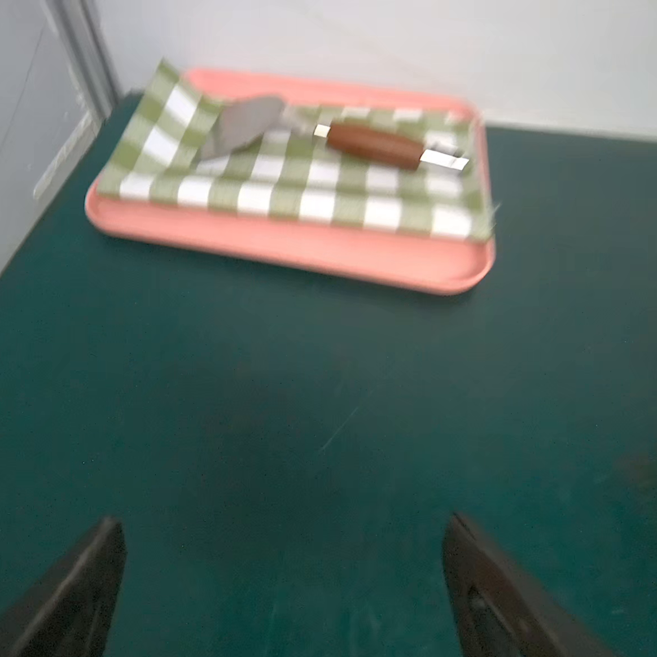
distance from fingertips to the checked cloth @ column 331, row 202 ... 24.3 cm
TCP lateral offset to the trowel @ column 373, row 143 ... Right 7.6 cm
fingertip distance (the pink tray @ column 272, row 244) ... 21.6 cm
up/down move to align with the trowel @ column 373, row 143 (tool frame) ... Up 7.5 cm
